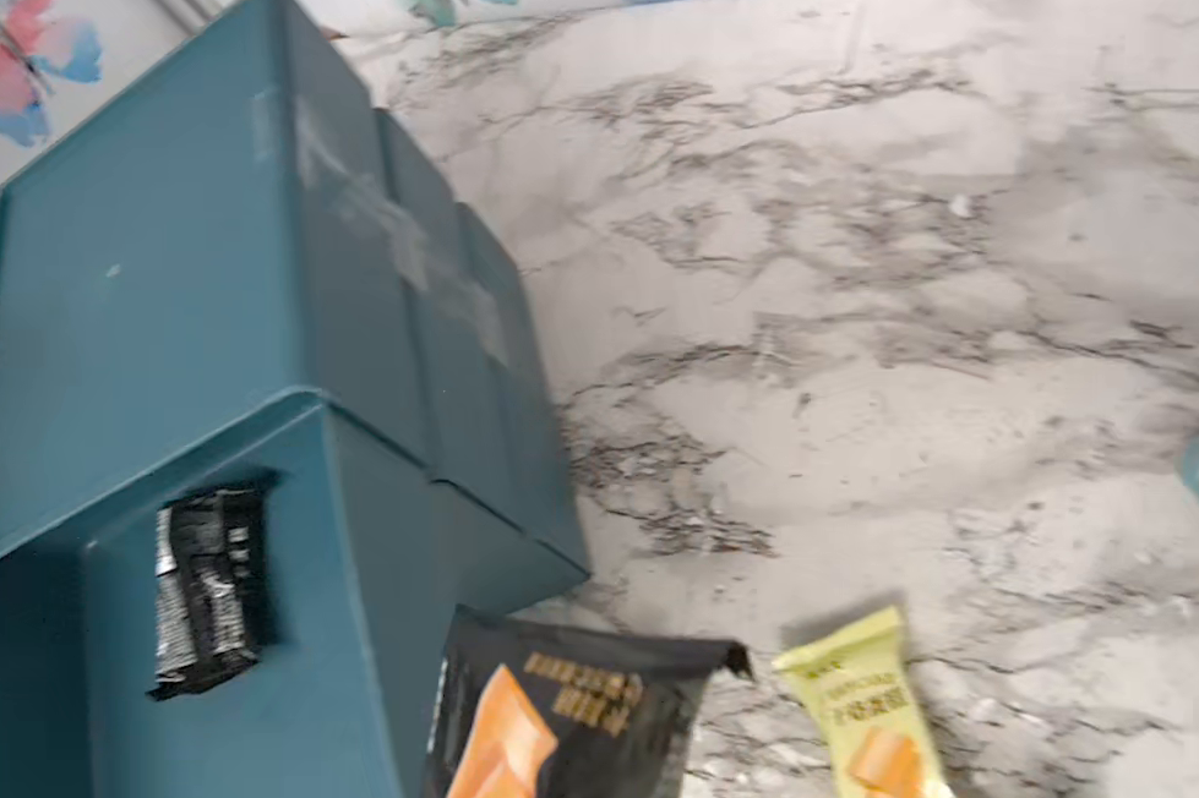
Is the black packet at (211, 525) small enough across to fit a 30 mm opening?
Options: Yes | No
No
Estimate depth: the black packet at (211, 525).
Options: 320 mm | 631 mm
320 mm
